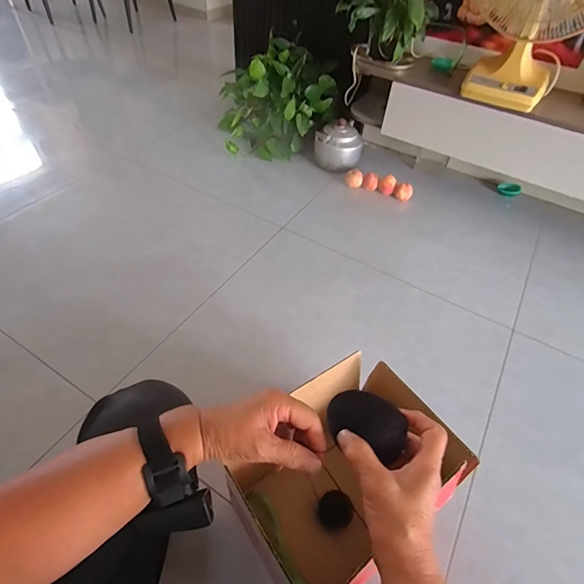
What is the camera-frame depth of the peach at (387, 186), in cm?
150.0
